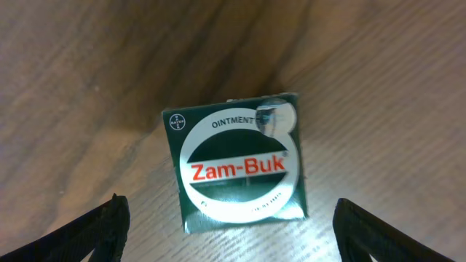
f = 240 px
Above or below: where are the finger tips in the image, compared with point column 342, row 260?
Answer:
above
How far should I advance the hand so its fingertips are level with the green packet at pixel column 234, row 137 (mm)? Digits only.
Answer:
25
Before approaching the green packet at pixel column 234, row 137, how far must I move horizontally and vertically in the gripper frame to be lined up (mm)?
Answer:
right 1, up 23
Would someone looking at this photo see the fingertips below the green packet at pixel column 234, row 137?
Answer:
yes
